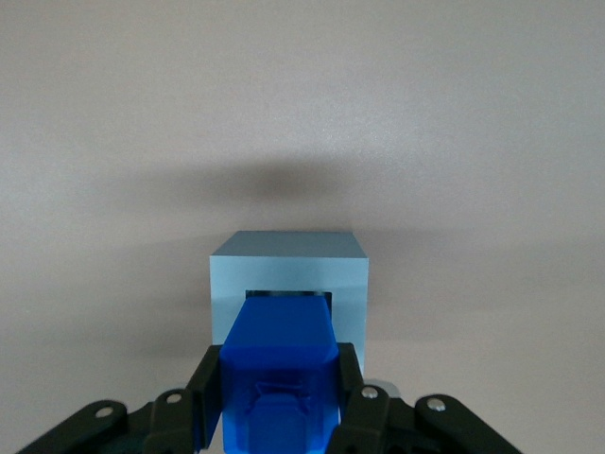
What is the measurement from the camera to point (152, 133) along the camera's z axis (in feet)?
0.899

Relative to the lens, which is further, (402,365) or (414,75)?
(402,365)

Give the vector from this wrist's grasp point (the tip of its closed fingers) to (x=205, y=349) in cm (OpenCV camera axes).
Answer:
(-7.4, 4.8, 14.6)

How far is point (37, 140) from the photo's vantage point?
27.5cm

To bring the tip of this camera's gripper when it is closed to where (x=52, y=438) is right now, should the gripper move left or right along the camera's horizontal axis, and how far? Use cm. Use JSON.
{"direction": "left", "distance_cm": 5.3}

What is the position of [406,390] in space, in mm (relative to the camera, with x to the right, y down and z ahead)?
(84, 137, 306)

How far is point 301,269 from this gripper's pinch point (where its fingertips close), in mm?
61

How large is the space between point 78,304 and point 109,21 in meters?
0.220

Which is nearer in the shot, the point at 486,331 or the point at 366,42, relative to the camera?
the point at 366,42

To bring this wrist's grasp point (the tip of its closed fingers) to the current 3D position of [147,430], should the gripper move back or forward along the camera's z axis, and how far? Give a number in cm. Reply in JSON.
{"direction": "back", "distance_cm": 6.1}

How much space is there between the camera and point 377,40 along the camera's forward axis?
26.3 cm

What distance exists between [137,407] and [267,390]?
23.6 centimetres

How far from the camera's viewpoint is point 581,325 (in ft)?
0.971

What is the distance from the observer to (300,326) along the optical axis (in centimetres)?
16.4

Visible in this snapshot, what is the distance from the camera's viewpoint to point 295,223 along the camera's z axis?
284mm

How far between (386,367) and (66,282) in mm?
271

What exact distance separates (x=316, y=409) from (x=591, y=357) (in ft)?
0.941

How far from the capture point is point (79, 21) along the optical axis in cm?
26.2

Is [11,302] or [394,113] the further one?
[11,302]

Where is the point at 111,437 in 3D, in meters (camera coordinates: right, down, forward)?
(-0.052, 0.056, 0.096)

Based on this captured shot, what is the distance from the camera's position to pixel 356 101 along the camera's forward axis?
0.270 meters

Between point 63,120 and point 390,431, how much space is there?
1.004 ft

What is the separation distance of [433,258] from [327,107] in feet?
0.469

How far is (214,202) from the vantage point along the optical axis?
11.10 inches

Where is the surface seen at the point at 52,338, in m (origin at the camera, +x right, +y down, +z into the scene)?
(-0.212, 0.092, 0.301)
